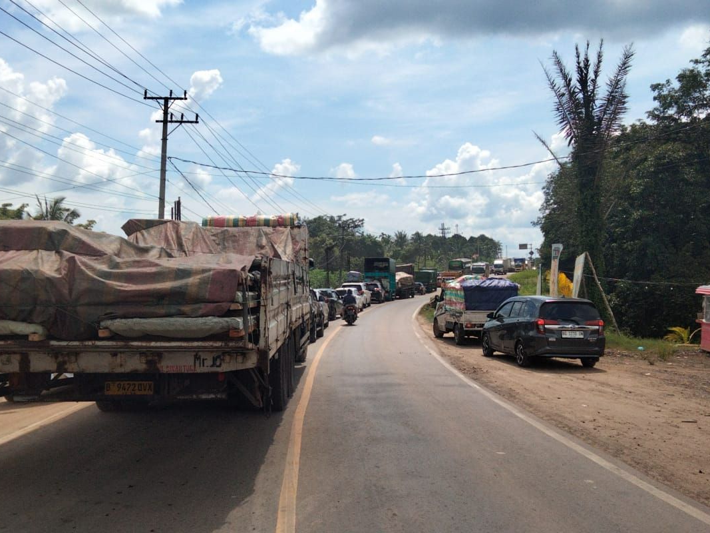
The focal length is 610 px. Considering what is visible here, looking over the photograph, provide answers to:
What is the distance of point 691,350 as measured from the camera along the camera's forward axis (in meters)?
18.0

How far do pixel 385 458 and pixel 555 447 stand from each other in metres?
2.03

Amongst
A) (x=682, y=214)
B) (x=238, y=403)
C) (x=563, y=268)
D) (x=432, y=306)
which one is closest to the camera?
(x=238, y=403)

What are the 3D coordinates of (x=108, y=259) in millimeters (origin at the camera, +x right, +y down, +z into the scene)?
(-2378, -67, 5809)

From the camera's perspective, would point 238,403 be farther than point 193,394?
Yes

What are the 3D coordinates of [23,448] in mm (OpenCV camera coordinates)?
(-3634, 1989, 6588)

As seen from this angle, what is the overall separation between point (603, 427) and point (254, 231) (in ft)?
18.6

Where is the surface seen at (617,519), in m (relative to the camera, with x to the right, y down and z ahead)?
(2.03, 1.96, 4.78)

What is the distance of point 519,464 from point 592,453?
107 cm

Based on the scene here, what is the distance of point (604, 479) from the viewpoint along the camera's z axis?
5.80m

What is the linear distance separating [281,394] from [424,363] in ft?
23.0

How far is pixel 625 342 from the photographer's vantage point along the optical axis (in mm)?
19171

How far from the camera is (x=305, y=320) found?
40.7 feet

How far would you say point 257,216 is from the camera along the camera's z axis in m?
12.2

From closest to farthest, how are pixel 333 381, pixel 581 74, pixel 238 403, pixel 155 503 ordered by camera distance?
pixel 155 503 → pixel 238 403 → pixel 333 381 → pixel 581 74

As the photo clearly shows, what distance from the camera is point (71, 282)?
545 cm

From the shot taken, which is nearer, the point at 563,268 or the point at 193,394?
the point at 193,394

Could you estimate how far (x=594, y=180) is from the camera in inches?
888

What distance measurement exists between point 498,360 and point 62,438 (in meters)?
11.2

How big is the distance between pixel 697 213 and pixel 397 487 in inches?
1202

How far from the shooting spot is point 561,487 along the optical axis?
5.52 metres

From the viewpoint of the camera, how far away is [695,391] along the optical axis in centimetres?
1107

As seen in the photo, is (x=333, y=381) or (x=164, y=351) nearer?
(x=164, y=351)
